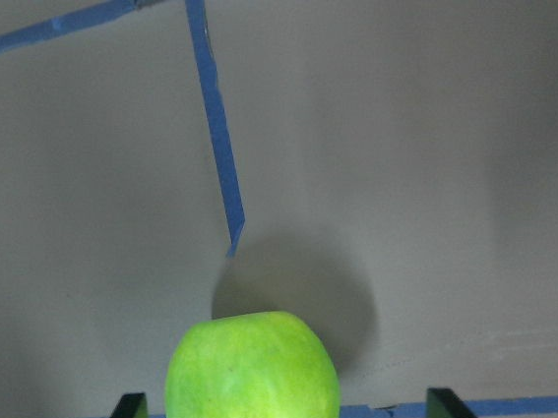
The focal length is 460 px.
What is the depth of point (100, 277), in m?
0.272
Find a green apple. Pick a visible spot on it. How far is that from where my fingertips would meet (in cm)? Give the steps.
Where the fingertips would meet: pixel (283, 400), depth ~ 16.0 cm
Green apple: pixel (253, 388), depth ~ 19.5 cm
Ahead = object depth - fingertip depth = 19.5 - 16.0 = 3.5 cm
Right of the fingertips ~ -1.0 cm
Down from the fingertips ~ 0.8 cm
Distance = sqrt(ahead**2 + right**2 + down**2) = sqrt(3.5**2 + (-1.0)**2 + 0.8**2) = 3.7 cm
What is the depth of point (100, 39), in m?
0.240
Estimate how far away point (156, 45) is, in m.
0.234
